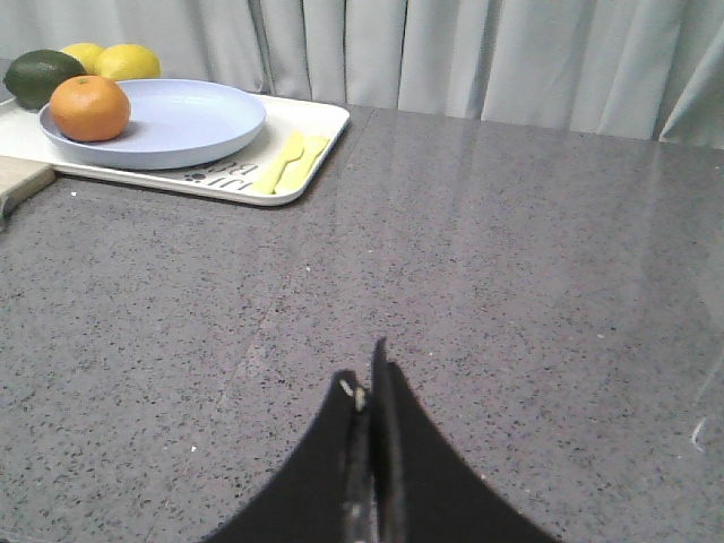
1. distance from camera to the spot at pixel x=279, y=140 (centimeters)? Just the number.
62.3
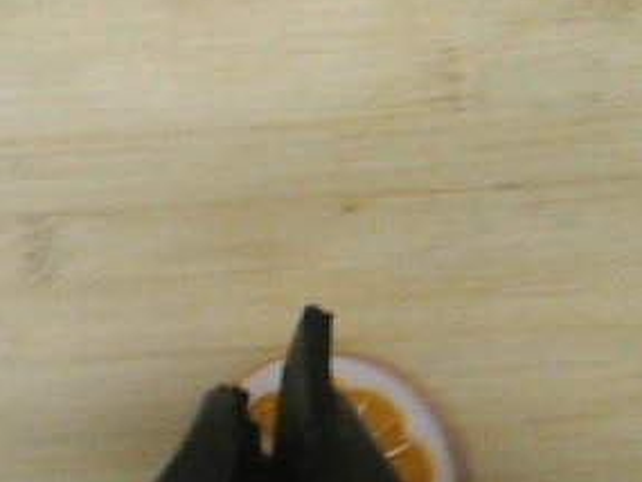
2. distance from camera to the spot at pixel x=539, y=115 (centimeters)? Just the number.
27.2
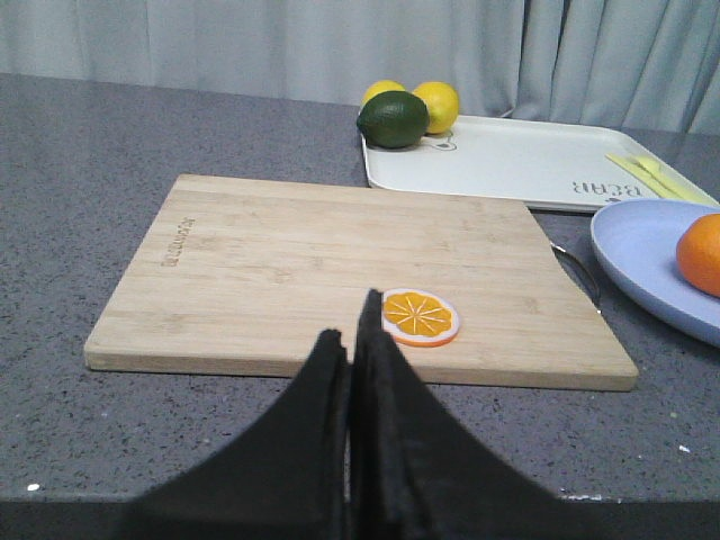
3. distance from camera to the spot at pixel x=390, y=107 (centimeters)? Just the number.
63.1
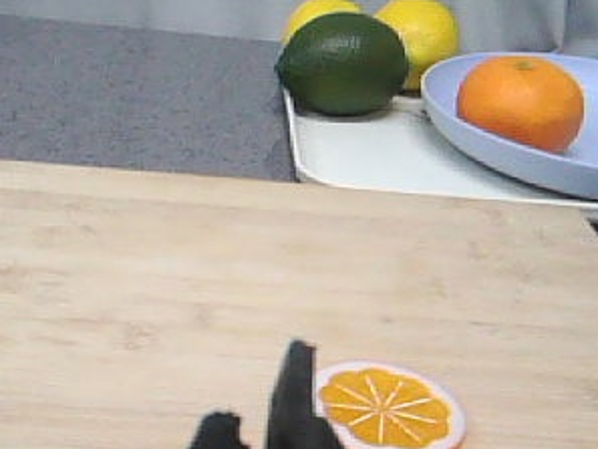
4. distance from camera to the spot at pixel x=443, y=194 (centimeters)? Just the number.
56.9
